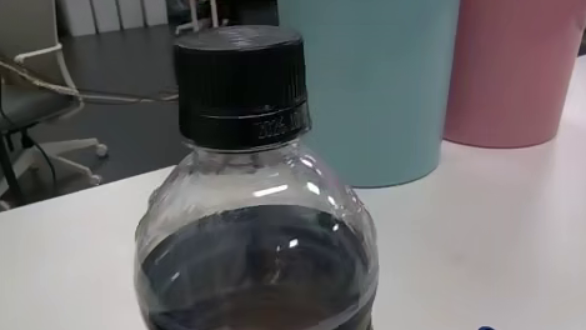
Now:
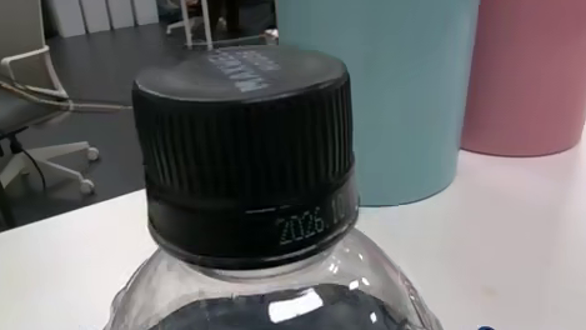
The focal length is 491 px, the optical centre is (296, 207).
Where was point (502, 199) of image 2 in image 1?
[480, 184]
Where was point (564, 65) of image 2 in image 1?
[539, 65]
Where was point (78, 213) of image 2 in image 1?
[98, 189]
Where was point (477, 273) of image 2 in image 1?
[450, 243]
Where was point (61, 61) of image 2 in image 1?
[72, 59]
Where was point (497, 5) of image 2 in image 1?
[479, 9]
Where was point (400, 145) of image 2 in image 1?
[387, 132]
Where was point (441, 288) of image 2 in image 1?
[417, 254]
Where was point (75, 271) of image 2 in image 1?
[97, 237]
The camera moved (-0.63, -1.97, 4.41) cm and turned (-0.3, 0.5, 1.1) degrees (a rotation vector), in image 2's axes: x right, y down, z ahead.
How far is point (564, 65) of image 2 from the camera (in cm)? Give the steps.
Same point in image 1: (539, 65)
Lens distortion: small
Without the rotation = (539, 65) rotated by (0.3, -0.5, -1.1) degrees = (531, 58)
Parallax in x = 531 - 564 = -33 px
Pixels from centre = 531 - 296 = 235 px
Depth = (focal length × move right - pixels from centre × move ahead) / parallax = (491 × (-0.63) - 235 × 4.41) / (-33) = (-309.33 - 1036.35) / (-33) = -1345.68 / (-33) = 40.8 cm
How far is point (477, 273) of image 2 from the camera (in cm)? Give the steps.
Same point in image 1: (450, 243)
Lens distortion: small
Without the rotation = (450, 243) rotated by (0.3, -0.5, -1.1) degrees = (446, 237)
Parallax in y = 237 - 273 = -36 px
Pixels from centre = 237 - 207 = 30 px
Depth = (focal length × move down - pixels from centre × move ahead) / parallax = (491 × (-1.97) - 30 × 4.41) / (-36) = (-967.27 - 132.3) / (-36) = -1099.57 / (-36) = 30.5 cm
